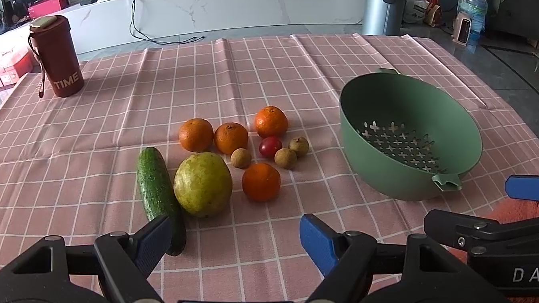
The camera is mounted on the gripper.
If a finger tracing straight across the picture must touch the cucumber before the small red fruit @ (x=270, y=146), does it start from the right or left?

Left.

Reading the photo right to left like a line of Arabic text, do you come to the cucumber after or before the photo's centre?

After.

